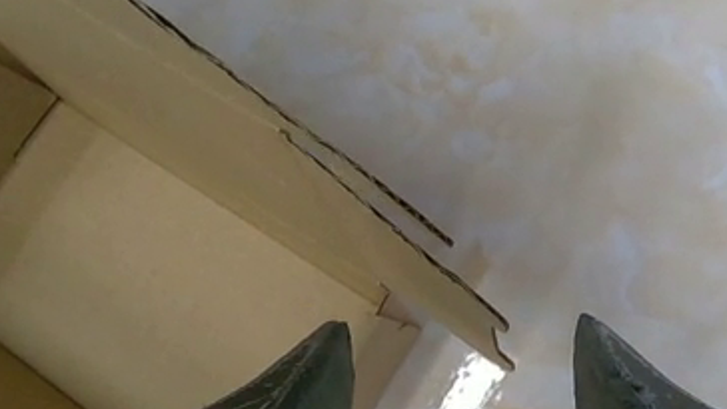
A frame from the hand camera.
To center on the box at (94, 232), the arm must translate left.
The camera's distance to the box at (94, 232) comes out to 29.1 centimetres.
